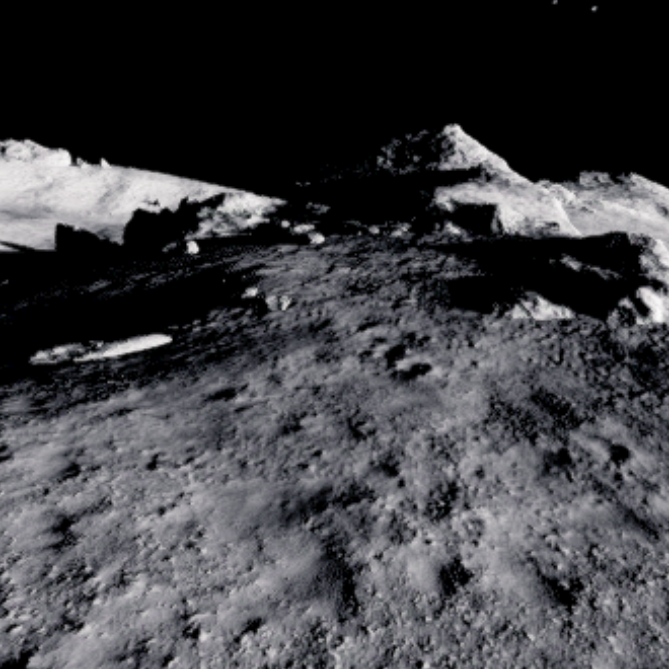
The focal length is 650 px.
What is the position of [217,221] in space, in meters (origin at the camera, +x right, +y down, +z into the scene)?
(-6.20, -5.93, 34.16)

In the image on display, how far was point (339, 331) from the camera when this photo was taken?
16054 mm

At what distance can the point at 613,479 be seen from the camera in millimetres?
9351

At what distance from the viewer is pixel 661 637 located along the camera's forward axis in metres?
5.94

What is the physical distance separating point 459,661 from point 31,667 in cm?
334

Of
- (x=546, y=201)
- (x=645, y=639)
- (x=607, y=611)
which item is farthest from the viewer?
(x=546, y=201)

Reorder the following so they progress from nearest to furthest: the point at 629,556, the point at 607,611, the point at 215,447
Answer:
the point at 607,611 → the point at 629,556 → the point at 215,447

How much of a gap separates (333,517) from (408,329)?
9.62 meters

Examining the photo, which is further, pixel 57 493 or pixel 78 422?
pixel 78 422

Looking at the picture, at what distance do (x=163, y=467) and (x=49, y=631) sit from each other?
3333 millimetres

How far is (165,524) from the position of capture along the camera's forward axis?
23.3 ft

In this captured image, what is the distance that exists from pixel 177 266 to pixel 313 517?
19066mm

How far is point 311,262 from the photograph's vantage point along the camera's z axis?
2495 cm

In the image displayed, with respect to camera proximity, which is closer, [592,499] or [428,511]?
[428,511]

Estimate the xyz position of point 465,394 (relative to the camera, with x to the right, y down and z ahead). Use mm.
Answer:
(2482, 1149, 12445)

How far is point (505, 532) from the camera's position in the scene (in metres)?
7.58

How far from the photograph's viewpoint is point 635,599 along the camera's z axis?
6523 mm

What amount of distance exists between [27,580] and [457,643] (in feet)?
12.7

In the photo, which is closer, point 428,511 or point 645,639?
point 645,639

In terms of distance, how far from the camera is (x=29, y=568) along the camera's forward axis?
605cm

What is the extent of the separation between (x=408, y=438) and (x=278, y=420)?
2.10 metres

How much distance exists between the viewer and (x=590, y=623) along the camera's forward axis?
6060 mm

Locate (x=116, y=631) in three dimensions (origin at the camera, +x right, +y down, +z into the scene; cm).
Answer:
(-180, 245, 533)
